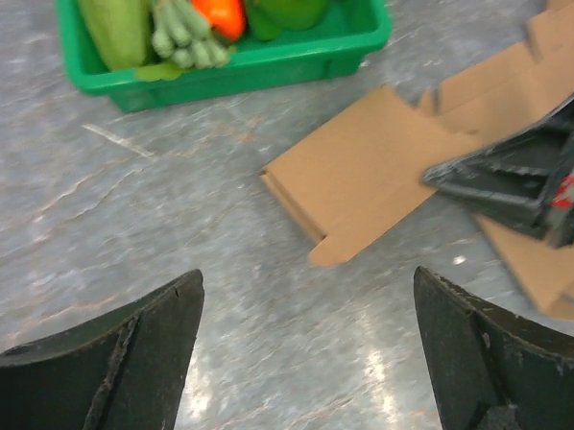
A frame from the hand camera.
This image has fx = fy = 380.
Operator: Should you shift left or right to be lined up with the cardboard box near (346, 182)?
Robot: right
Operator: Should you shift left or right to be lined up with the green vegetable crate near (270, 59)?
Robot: left
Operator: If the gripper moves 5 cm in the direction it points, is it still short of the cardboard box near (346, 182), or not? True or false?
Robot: true
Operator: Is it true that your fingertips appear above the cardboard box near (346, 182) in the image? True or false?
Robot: false
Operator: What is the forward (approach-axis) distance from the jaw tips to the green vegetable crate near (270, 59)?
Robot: 19.7 cm
